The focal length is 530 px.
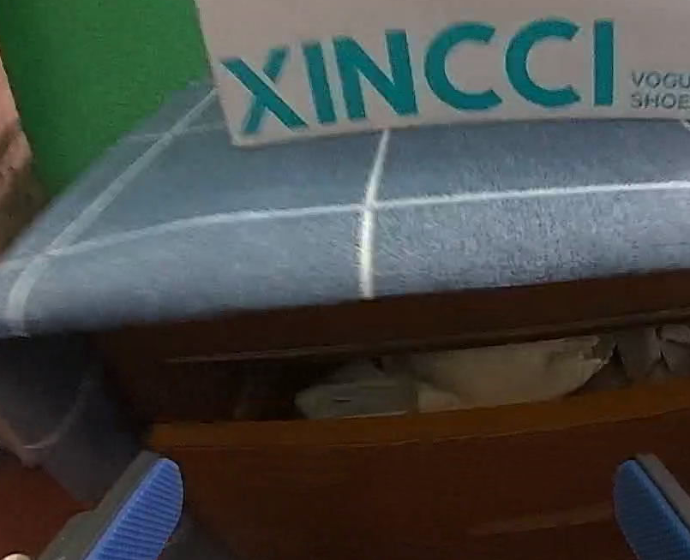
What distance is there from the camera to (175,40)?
563 millimetres

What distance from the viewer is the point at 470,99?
0.20 meters

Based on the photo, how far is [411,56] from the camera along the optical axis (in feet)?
0.65

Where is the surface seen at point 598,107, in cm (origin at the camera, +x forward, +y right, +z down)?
(19.3, 10.4, -7.3)

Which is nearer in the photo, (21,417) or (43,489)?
(21,417)

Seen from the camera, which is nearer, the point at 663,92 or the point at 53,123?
the point at 663,92

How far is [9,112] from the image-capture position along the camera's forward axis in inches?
23.30

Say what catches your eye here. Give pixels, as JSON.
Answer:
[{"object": "drawer", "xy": [517, 442]}]

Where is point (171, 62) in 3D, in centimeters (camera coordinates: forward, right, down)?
(57.8, -21.5, -26.4)

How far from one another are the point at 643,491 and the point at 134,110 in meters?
0.68

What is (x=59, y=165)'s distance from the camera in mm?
668

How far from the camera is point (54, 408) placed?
25.5 cm

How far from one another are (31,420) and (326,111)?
0.723 feet

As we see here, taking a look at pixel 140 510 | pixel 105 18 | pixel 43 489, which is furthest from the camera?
pixel 43 489

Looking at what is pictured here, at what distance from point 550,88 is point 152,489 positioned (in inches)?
7.79

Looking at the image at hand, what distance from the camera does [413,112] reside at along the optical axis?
0.700ft

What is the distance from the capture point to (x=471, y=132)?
0.20m

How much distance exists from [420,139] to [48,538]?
76.9 cm
